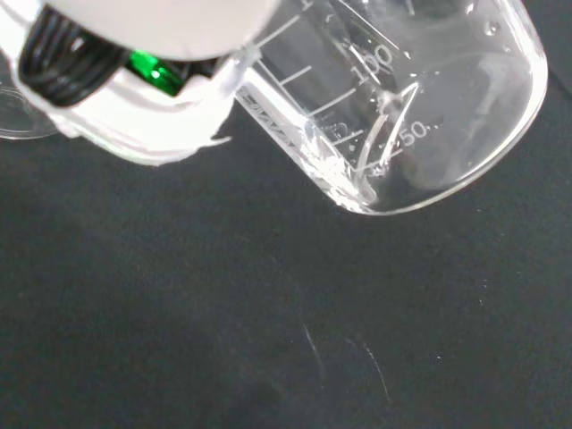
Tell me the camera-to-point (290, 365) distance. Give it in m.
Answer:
0.250 metres
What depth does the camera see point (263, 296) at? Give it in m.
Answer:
0.252 metres
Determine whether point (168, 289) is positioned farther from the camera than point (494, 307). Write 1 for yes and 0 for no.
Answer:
0
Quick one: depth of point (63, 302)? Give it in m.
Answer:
0.206 metres
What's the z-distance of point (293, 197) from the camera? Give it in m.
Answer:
0.278 metres
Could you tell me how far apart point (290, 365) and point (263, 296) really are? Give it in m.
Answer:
0.034 metres
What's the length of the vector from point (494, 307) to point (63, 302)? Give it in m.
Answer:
0.248 metres
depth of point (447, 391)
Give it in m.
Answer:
0.296 metres
